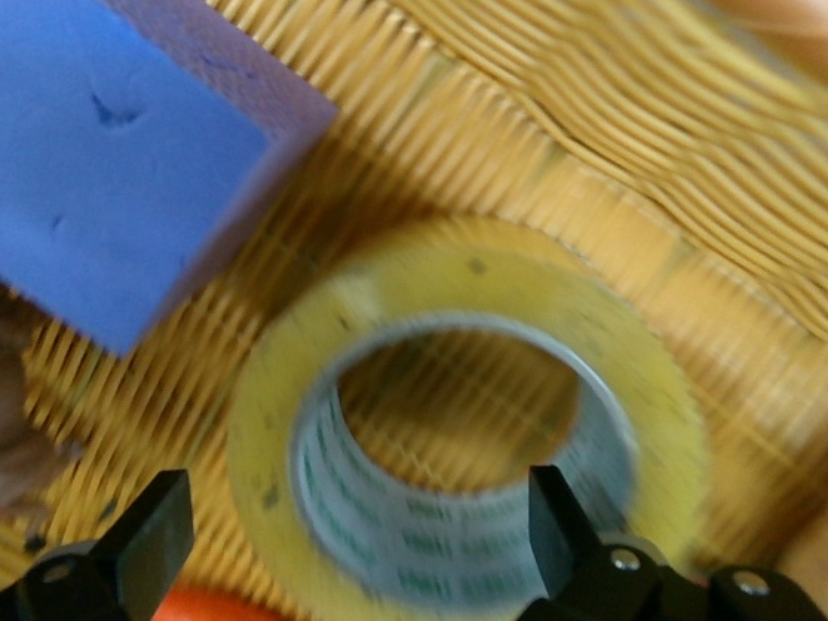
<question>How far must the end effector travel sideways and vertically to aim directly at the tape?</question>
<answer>You'd go 1 mm to the left and 15 mm down.</answer>
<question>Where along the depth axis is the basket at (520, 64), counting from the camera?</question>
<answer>Approximately 139 mm.</answer>
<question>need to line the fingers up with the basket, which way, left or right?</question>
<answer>I'd say right.</answer>
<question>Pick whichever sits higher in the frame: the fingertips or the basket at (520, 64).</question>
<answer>In the frame, the basket at (520, 64) appears higher than the fingertips.</answer>
